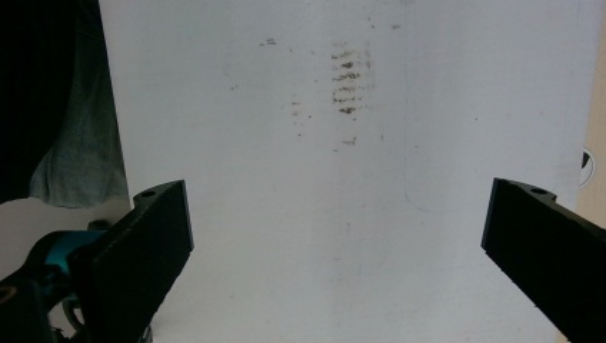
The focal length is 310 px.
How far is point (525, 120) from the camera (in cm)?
33.7
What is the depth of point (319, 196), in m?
0.344
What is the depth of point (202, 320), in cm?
36.9
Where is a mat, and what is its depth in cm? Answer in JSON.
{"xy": [399, 215], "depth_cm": 35.2}
